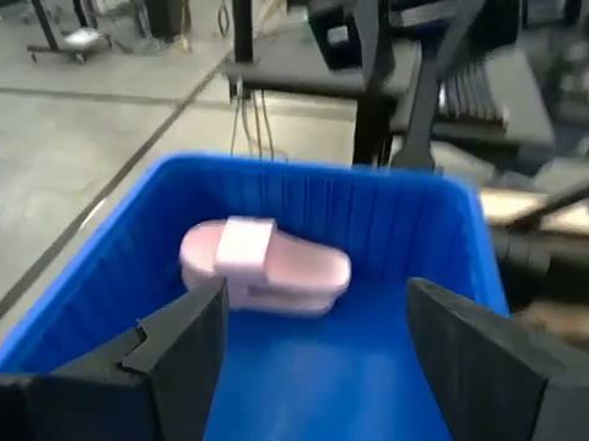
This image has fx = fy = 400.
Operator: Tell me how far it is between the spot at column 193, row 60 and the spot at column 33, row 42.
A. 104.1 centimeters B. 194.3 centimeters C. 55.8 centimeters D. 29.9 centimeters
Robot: B.
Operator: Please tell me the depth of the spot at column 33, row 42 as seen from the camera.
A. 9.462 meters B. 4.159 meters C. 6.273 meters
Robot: B.
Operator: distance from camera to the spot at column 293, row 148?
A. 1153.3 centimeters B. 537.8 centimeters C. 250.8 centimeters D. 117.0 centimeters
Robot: C.
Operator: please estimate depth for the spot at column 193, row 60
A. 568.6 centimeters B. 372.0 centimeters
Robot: B.
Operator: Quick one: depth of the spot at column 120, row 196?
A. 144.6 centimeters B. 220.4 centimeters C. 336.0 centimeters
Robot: B.
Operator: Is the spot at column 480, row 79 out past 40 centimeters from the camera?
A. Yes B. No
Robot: A.
